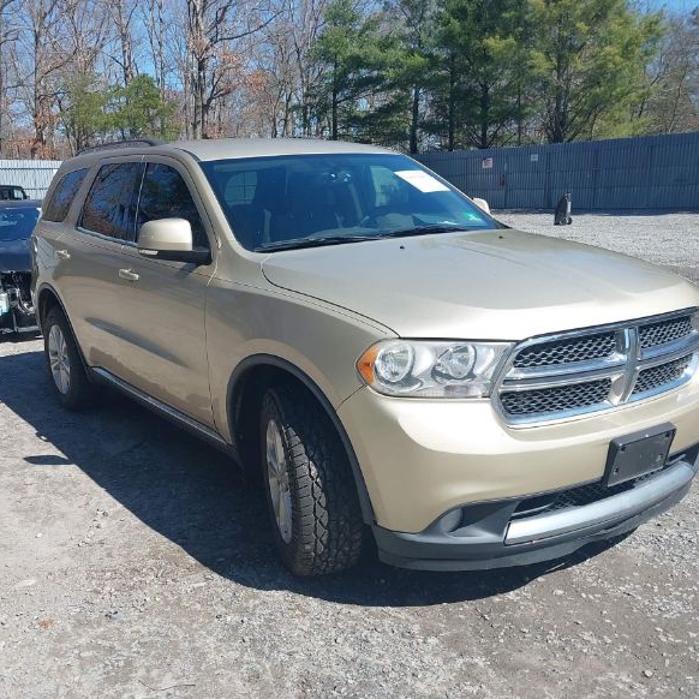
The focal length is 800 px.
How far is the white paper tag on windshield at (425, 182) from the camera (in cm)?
479.7
